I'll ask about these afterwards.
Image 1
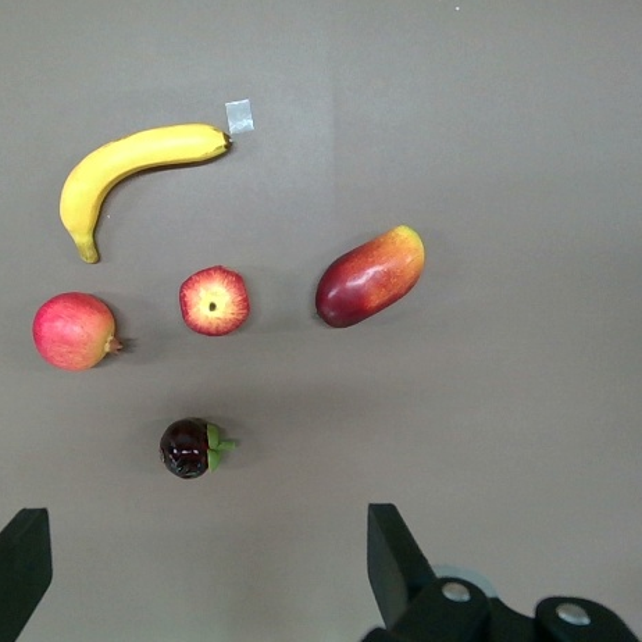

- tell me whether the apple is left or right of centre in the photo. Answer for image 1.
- left
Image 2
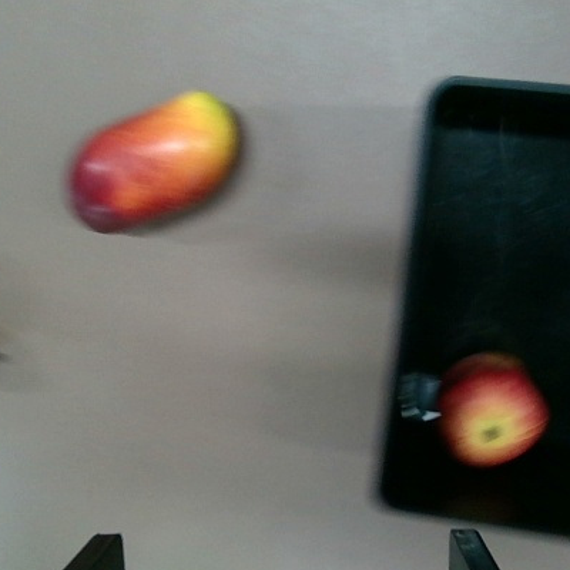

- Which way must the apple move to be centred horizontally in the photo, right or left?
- left
